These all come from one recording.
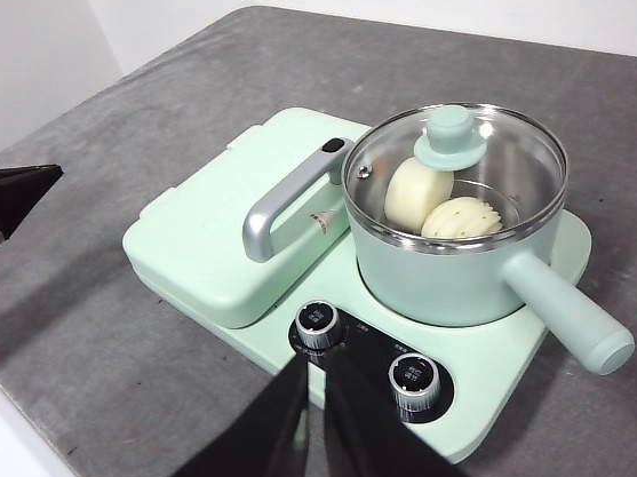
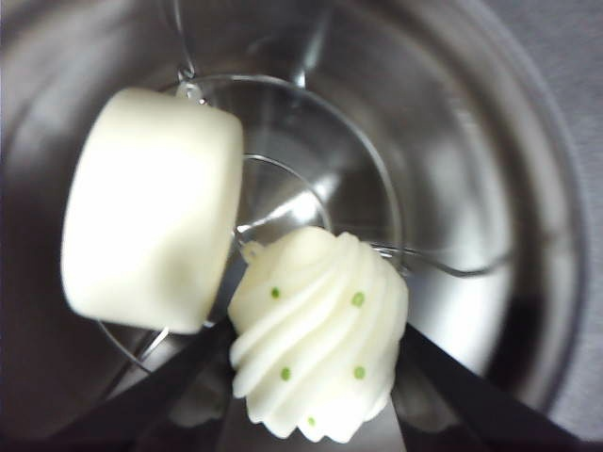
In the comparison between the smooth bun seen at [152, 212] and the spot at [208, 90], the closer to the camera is the smooth bun seen at [152, 212].
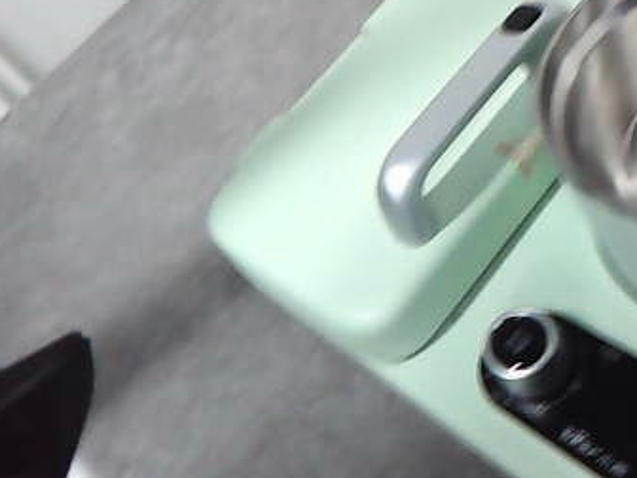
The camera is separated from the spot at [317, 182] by forty-six centimetres.
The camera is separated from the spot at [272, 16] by seventy-six centimetres.
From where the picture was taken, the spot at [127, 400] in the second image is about eight centimetres away.
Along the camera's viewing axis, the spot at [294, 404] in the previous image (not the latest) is ten centimetres out.
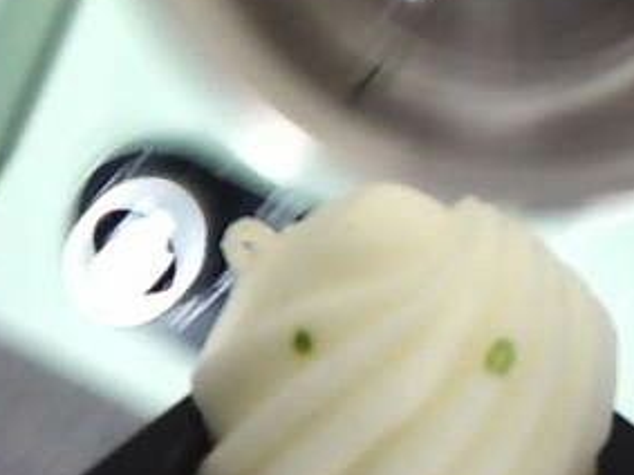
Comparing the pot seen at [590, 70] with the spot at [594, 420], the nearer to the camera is the spot at [594, 420].
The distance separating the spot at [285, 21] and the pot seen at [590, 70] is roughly six centimetres.
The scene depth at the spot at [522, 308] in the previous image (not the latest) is thirty-nine centimetres.
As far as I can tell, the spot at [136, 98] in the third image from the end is ten centimetres from the camera.
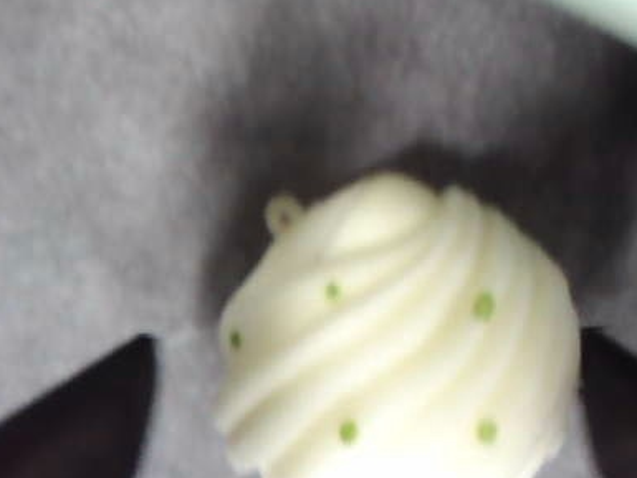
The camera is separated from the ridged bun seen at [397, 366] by ten centimetres.
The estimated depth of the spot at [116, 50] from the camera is twelve centimetres.
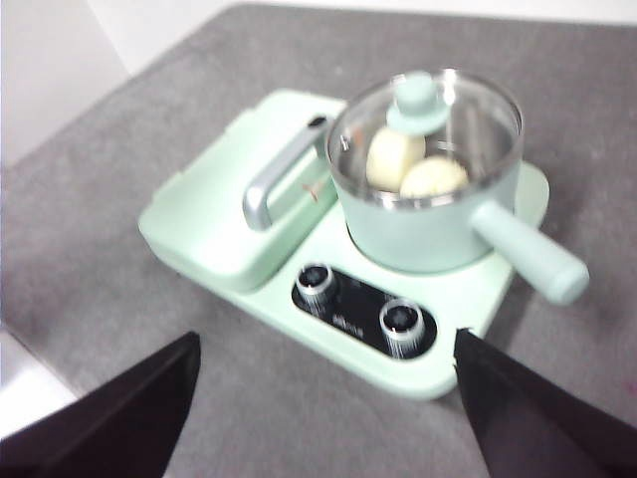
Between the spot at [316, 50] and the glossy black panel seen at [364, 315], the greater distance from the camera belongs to the spot at [316, 50].
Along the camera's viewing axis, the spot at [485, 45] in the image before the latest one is eleven centimetres out.
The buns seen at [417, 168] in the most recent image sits thirty-seven centimetres from the camera.
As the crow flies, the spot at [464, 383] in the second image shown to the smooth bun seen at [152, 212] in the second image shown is seven centimetres.
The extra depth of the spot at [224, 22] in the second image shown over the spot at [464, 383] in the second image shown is eight centimetres.
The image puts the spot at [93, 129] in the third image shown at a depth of seventy-nine centimetres.
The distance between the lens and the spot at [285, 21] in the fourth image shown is nineteen centimetres.
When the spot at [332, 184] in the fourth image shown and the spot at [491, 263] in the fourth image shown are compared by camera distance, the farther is the spot at [332, 184] in the fourth image shown.
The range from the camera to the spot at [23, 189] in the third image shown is seventy-eight centimetres.
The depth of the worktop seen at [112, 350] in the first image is forty-nine centimetres.
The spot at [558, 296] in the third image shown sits thirty-eight centimetres from the camera.
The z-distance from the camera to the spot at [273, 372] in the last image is forty-two centimetres.
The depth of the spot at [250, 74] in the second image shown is eighteen centimetres.
